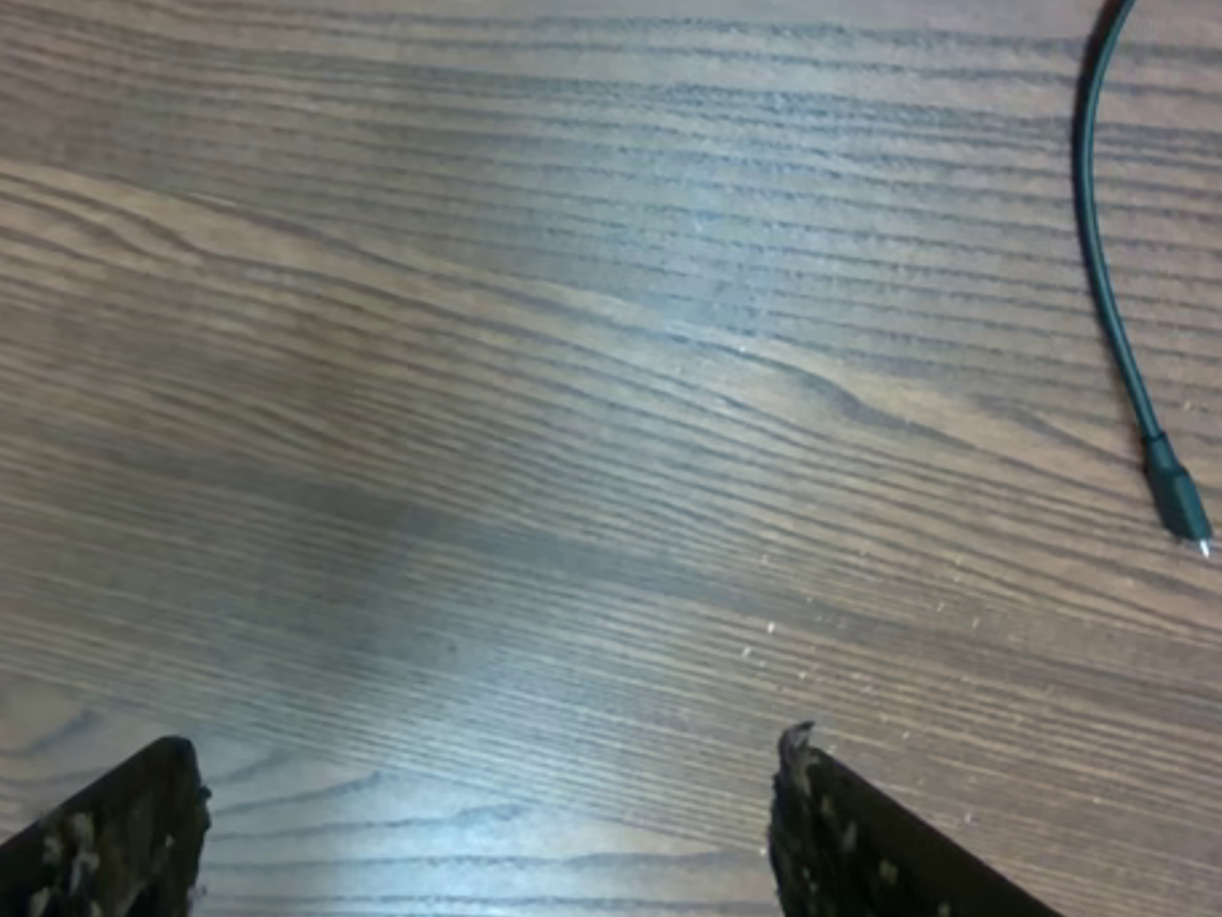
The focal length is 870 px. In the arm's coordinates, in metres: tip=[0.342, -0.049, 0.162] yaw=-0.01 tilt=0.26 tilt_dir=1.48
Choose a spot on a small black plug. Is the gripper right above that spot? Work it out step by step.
Small black plug: pixel (1180, 508)
Going straight down, the gripper lands at: (479, 481)
Error right in the picture ≈ 0.213 m
Error up in the picture ≈ -0.005 m
Picture right, in the arm's axes = (cos(yaw), sin(yaw)) = (cos(-0.01), sin(-0.01)) = (1.000, -0.010)
Picture up, in the arm's axes = (-sin(yaw), cos(yaw)) = (0.010, 1.000)
Move = error right · picture right + error up · picture up = 0.213 · (1.000, -0.010) + (-0.005) · (0.010, 1.000) = (0.213, -0.007) m
Goal = tip + move = (0.342, -0.049) + (0.213, -0.007) = (0.555, -0.056) m
Distance to move = √(0.213² + (-0.007)²) = 0.213 m
Lined up (within 0.02 m)? 0.213 ≥ 0.02, so no
